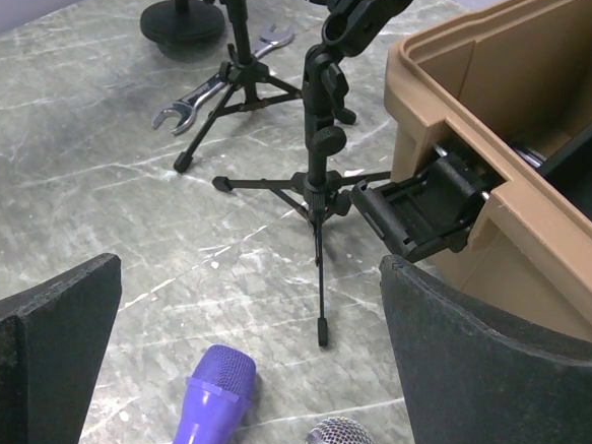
The distance from the camera to the purple microphone is 11.7 inches.
The distance from the camera to the wrench is 20.2 inches.
The side of the gripper that the purple microphone is on is the left.
In the photo, the wrench is found to the left of the gripper.
